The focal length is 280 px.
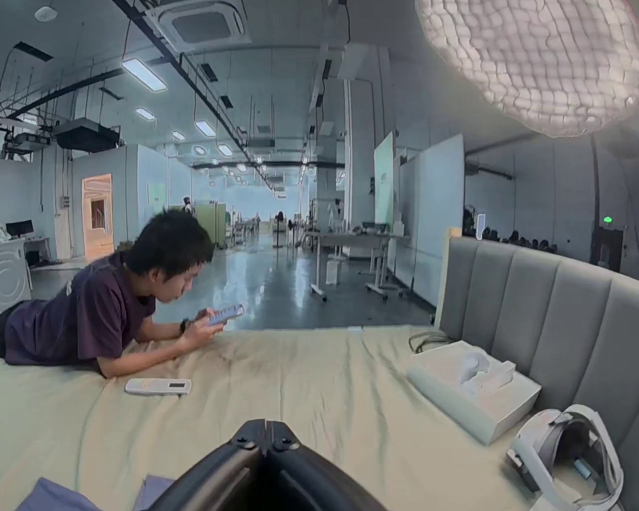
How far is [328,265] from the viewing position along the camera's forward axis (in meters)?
3.876

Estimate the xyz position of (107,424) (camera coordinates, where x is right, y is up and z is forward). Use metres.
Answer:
(-0.392, -0.309, 0.359)

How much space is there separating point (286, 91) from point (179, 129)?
9.544 ft

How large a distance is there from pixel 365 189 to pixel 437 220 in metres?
3.012

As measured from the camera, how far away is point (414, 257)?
11.821 ft

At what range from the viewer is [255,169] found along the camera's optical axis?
6.780 m

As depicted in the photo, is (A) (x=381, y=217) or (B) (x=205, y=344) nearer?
(B) (x=205, y=344)

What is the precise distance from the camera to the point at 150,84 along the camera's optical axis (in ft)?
12.543

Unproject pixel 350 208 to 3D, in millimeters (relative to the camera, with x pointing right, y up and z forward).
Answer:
(637, 960, 5817)

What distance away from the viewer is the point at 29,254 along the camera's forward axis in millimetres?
4276

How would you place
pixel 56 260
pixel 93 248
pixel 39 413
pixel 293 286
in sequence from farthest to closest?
pixel 93 248 → pixel 56 260 → pixel 293 286 → pixel 39 413

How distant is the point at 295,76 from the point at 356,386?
716.1cm

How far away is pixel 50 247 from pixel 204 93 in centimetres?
539.6

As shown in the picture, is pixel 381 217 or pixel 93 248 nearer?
pixel 381 217

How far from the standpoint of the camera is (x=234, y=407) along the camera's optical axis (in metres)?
0.492

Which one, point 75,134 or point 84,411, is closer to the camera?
point 84,411

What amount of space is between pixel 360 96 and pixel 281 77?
6.552 ft

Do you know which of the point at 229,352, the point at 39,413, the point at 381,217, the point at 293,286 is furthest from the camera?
the point at 381,217

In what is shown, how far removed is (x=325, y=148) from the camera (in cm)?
693.6

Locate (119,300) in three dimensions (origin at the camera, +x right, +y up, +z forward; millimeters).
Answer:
(-484, -96, 566)

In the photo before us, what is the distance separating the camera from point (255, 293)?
3.288 metres

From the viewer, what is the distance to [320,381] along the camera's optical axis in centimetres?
62.7

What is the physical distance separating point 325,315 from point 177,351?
2.028 m
